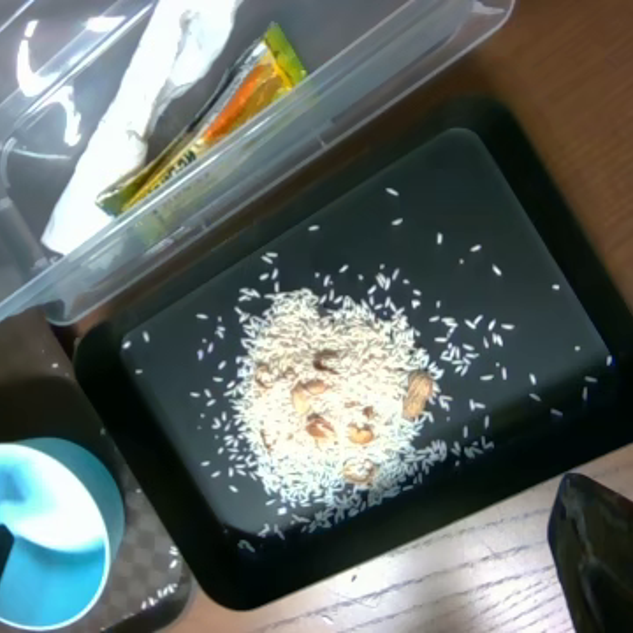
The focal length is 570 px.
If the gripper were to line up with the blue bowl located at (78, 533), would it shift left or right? Left
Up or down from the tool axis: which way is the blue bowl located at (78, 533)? Down
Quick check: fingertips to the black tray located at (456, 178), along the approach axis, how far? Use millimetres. 237 mm
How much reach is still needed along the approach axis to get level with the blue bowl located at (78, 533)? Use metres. 0.217 m
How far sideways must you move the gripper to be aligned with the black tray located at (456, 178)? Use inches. Right by 4.0 in
